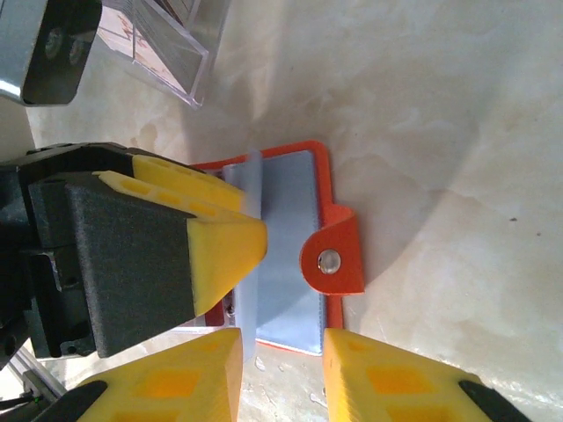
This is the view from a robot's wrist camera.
What is the distance between the camera and the point at (10,147) in centimeters?
Answer:
12.1 cm
What is the Euclidean distance between the point at (114,301) and the point at (500,118) in centimeters?
Answer:
14.0 cm
Depth check: which is nearer the camera, the point at (114,301) or the point at (147,127)?
Answer:
The point at (114,301)
Distance from camera to the point at (160,170) minus distance to the point at (549,165): what is it in centimeters?
Answer:
4.5 cm
Find the distance between the point at (500,118) and the camera. Report lengths in centimeters.
Answer:
11.5 cm
what's the real distance the point at (147,127) to the point at (131,326)
Report lengths in centimeters.
Answer:
18.3 cm
What depth does the camera see the point at (131,326) at in centimeters?
Answer:
11.2 cm
